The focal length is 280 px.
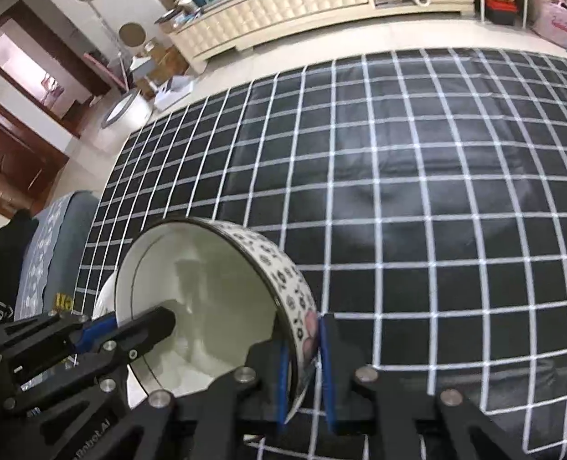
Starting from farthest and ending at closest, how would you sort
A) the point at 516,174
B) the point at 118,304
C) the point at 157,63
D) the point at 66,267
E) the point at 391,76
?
the point at 157,63 > the point at 66,267 > the point at 391,76 > the point at 516,174 > the point at 118,304

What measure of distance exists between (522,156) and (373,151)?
0.185 metres

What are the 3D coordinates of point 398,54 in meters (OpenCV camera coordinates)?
(0.180, -0.292, 0.361)

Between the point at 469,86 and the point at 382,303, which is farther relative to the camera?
the point at 469,86

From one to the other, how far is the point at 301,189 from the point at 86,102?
168.36 inches

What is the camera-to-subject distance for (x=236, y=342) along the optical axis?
0.477 feet

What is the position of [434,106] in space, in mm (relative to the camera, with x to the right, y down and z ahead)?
(190, -163, 295)

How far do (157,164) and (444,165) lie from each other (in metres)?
0.463

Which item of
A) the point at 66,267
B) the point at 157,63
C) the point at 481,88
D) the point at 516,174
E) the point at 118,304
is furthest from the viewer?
the point at 157,63

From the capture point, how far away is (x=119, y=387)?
0.272 ft

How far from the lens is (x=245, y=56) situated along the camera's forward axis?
1424 mm

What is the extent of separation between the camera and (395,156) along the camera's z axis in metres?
0.288

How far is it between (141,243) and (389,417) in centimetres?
13.4

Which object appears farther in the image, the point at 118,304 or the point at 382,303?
the point at 382,303

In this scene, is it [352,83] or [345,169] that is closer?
[345,169]

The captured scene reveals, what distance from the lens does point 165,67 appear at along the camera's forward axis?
150.9 centimetres

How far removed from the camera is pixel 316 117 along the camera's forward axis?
360 mm

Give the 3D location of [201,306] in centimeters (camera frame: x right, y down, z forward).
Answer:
(-4.8, 4.4, 15.4)

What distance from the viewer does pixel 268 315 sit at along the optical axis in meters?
0.139

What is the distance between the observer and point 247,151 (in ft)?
1.254

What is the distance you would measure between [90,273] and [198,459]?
534mm

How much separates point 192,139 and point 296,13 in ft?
4.158

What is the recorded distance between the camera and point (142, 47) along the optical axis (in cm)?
144.0
